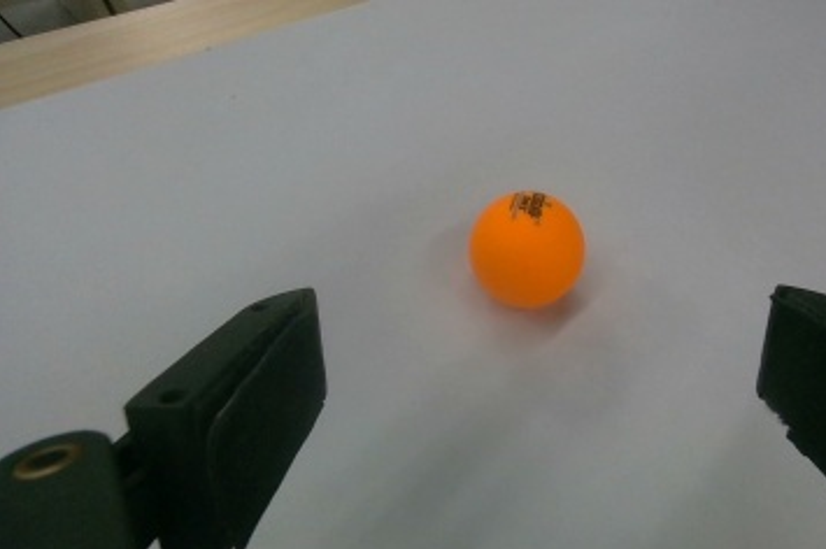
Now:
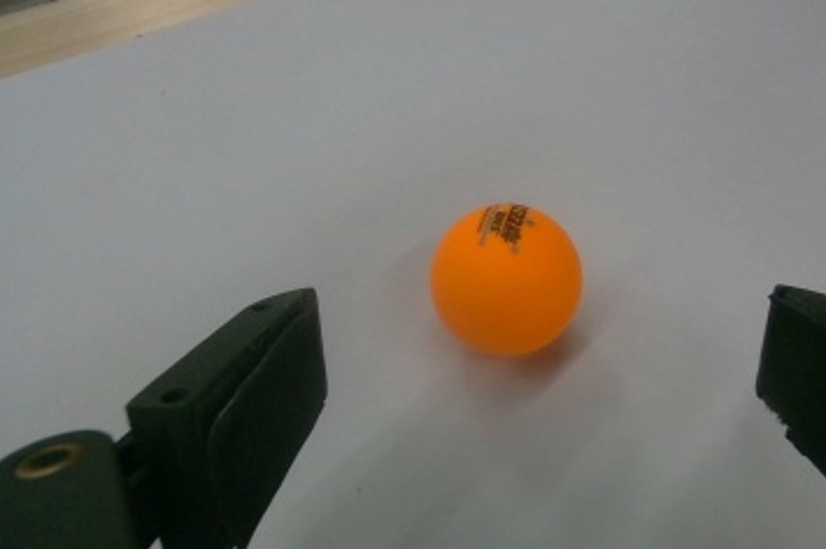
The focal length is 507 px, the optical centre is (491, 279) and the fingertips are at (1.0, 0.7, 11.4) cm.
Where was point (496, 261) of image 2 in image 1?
[524, 231]
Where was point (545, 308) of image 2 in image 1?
[558, 269]
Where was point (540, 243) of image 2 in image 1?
[556, 219]
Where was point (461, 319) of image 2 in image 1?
[495, 277]
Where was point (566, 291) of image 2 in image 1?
[573, 257]
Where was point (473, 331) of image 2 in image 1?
[503, 287]
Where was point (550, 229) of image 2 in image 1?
[562, 210]
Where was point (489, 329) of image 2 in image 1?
[516, 283]
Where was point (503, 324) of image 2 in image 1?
[527, 279]
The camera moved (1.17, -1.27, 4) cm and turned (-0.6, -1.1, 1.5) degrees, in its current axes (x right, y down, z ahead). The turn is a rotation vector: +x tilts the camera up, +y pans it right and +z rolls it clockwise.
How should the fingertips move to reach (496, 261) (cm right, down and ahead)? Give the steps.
In image 1: (524, 231)
Lens distortion: small
With the camera's turn undone = (524, 231) rotated by (0.6, 1.1, -1.5) degrees = (532, 225)
Parallax in x = 532 − 496 = 36 px
Pixels from centre = 532 − 491 = 41 px
Depth = (focal length × move right − pixels from centre × move ahead) / parallax = (507 × 1.17 − 41 × 4) / 36 = (593.19 − 164) / 36 = 429.19 / 36 = 11.9 cm
Right of the camera = (x − centre x) × depth / focal length = (496 − 491) × 11.9 / 507 = 0.1 cm
Down from the camera = (y − centre y) × depth / focal length = (261 − 279) × 11.9 / 507 = -0.4 cm
From the fingertips = (right, down, depth) − fingertips = (0.1, -0.4, 11.9) − (1.0, 0.7, 11.4) = (-0.9, -1.1, 0.5) cm
Between the fingers? maybe
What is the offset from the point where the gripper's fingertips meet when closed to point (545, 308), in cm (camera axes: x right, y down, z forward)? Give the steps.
In image 1: (558, 269)
Lens distortion: small
With the camera's turn undone = (558, 269) rotated by (0.6, 1.1, -1.5) degrees = (568, 262)
Parallax in y = 262 − 308 = -46 px
Pixels from centre = 262 − 279 = -17 px
Depth = (focal length × move down − pixels from centre × move ahead) / parallax = (507 × (-1.27) − (-17) × 4) / (-46) = (-643.89 − (-68)) / (-46) = -575.89 / (-46) = 12.5 cm
Right of the camera = (x − centre x) × depth / focal length = (545 − 491) × 12.5 / 507 = 1.3 cm
Down from the camera = (y − centre y) × depth / focal length = (308 − 279) × 12.5 / 507 = 0.7 cm
From the fingertips = (right, down, depth) − fingertips = (1.3, 0.7, 12.5) − (1.0, 0.7, 11.4) = (0.3, 0.0, 1.1) cm
Between the fingers? maybe
